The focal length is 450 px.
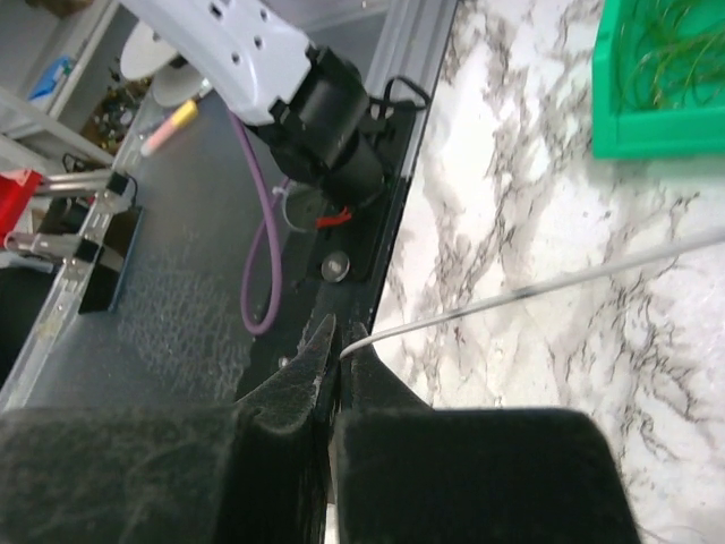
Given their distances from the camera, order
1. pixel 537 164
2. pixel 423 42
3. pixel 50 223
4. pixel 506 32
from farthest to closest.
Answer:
pixel 50 223
pixel 423 42
pixel 506 32
pixel 537 164

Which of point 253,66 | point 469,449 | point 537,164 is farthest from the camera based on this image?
point 537,164

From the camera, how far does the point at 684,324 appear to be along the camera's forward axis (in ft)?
0.889

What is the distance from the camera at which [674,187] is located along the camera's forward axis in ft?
0.997

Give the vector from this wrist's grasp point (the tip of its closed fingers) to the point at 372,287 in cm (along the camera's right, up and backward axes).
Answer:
(1.1, 0.9, -24.8)

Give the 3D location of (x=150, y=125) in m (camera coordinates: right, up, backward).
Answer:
(-0.362, 0.251, -0.738)

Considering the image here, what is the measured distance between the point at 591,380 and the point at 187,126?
2.133 feet

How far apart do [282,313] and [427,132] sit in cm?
22.7

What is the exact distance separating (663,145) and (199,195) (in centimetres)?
51.5

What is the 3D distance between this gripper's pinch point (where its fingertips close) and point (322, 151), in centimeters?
21.5

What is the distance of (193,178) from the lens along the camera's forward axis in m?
0.616

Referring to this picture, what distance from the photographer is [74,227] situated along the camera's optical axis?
0.744m

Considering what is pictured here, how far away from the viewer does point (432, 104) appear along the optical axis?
0.446m

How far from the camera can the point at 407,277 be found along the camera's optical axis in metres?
0.383

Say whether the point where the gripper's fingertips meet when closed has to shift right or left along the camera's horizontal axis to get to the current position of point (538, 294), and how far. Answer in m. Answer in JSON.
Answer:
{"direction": "right", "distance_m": 0.132}

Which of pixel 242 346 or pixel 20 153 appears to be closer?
pixel 242 346

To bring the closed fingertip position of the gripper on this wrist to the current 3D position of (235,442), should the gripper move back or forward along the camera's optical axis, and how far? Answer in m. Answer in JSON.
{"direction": "back", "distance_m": 0.111}

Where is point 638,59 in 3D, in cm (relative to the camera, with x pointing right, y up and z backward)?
(21.1, 16.7, -33.9)

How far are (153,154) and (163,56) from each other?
0.491ft

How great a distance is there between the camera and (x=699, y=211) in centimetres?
29.0

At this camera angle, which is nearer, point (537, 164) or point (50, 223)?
point (537, 164)

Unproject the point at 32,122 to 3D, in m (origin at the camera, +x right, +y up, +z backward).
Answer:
(-1.294, 0.590, -1.700)

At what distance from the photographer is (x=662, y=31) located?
34.3 centimetres

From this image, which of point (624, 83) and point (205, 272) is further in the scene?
point (205, 272)

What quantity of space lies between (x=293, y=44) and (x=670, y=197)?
0.911 ft

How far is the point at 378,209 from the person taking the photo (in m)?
0.418

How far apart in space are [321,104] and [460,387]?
22.8cm
